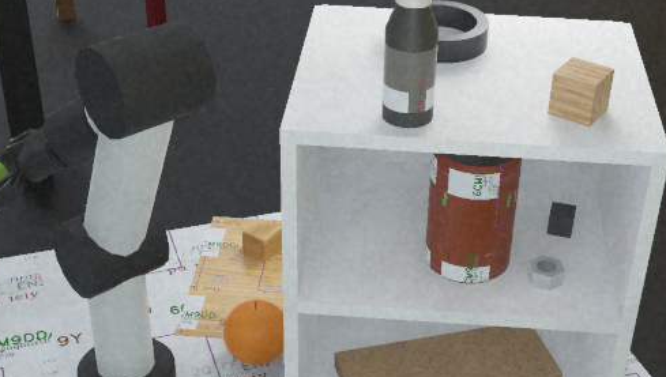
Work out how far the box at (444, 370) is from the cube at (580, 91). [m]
0.40 m.
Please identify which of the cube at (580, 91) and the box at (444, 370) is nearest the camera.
The cube.
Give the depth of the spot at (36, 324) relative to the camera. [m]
1.34 m.
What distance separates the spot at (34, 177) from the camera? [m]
1.32 m.
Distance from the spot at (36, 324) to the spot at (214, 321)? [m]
0.21 m.
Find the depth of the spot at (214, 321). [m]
1.35 m.
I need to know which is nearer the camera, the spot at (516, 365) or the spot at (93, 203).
The spot at (93, 203).
